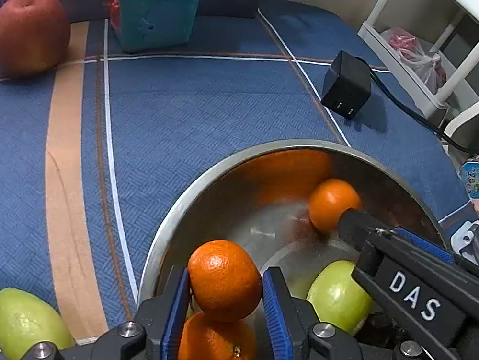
> Which image direction, left or right, takes a centred tool away from the green apple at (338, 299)?
(A) left
(B) right
(A)
> If I pad the canvas so the green apple ends up centred, which side needs the extra padding, right or left?
(A) right
(B) left
(A)
